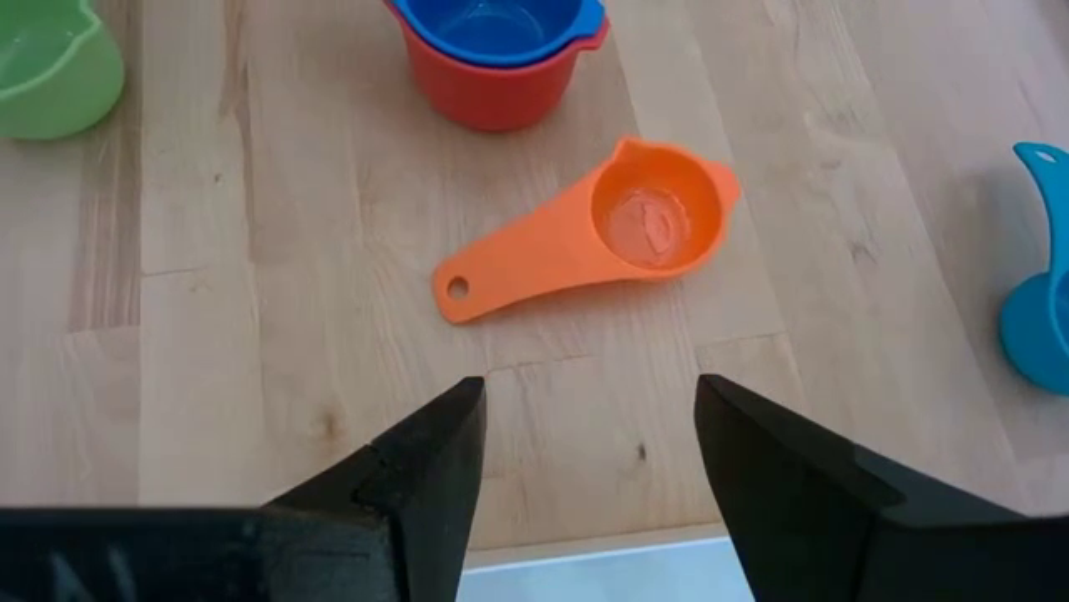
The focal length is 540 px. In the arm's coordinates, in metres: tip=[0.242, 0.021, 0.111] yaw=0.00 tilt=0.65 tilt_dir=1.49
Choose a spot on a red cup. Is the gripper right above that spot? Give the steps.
Red cup: pixel (491, 99)
Going straight down, the gripper lands at: (546, 428)
Error right in the picture: about -0.026 m
Error up in the picture: about 0.137 m
Picture right, in the arm's axes = (cos(yaw), sin(yaw)) = (cos(0.00), sin(0.00)) = (1.000, 0.000)
Picture up, in the arm's axes = (-sin(yaw), cos(yaw)) = (0.000, 1.000)
Move = error right * picture right + error up * picture up = -0.026 * (1.000, 0.000) + 0.137 * (0.000, 1.000) = (-0.026, 0.137) m
Target = tip + move = (0.242, 0.021) + (-0.026, 0.137) = (0.216, 0.158) m
Length of the move = sqrt((-0.026)^2 + 0.137^2) = 0.139 m
Lined up (within 0.02 m)? 0.139 >= 0.02, so no
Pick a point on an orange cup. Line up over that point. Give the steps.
Orange cup: pixel (632, 226)
Going straight down, the gripper lands at: (546, 428)
Error right in the picture: about 0.040 m
Error up in the picture: about 0.092 m
Picture right, in the arm's axes = (cos(yaw), sin(yaw)) = (cos(0.00), sin(0.00)) = (1.000, 0.000)
Picture up, in the arm's axes = (-sin(yaw), cos(yaw)) = (0.000, 1.000)
Move = error right * picture right + error up * picture up = 0.040 * (1.000, 0.000) + 0.092 * (0.000, 1.000) = (0.040, 0.092) m
Target = tip + move = (0.242, 0.021) + (0.040, 0.092) = (0.282, 0.113) m
Length of the move = sqrt(0.040^2 + 0.092^2) = 0.100 m
Lined up already (within 0.02 m)? 0.100 >= 0.02, so no
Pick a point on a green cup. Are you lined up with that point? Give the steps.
Green cup: pixel (54, 109)
Going straight down, the gripper lands at: (546, 428)
Error right in the picture: about -0.204 m
Error up in the picture: about 0.125 m
Picture right, in the arm's axes = (cos(yaw), sin(yaw)) = (cos(0.00), sin(0.00)) = (1.000, 0.000)
Picture up, in the arm's axes = (-sin(yaw), cos(yaw)) = (0.000, 1.000)
Move = error right * picture right + error up * picture up = -0.204 * (1.000, 0.000) + 0.125 * (0.000, 1.000) = (-0.204, 0.125) m
Target = tip + move = (0.242, 0.021) + (-0.204, 0.125) = (0.038, 0.146) m
Length of the move = sqrt((-0.204)^2 + 0.125^2) = 0.239 m
Lined up (within 0.02 m)? 0.239 >= 0.02, so no
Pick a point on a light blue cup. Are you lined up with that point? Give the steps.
Light blue cup: pixel (1033, 320)
Going straight down, the gripper lands at: (546, 428)
Error right in the picture: about 0.221 m
Error up in the picture: about 0.048 m
Picture right, in the arm's axes = (cos(yaw), sin(yaw)) = (cos(0.00), sin(0.00)) = (1.000, 0.000)
Picture up, in the arm's axes = (-sin(yaw), cos(yaw)) = (0.000, 1.000)
Move = error right * picture right + error up * picture up = 0.221 * (1.000, 0.000) + 0.048 * (0.000, 1.000) = (0.221, 0.048) m
Target = tip + move = (0.242, 0.021) + (0.221, 0.048) = (0.463, 0.069) m
Length of the move = sqrt(0.221^2 + 0.048^2) = 0.226 m
Lined up (within 0.02 m)? 0.226 >= 0.02, so no
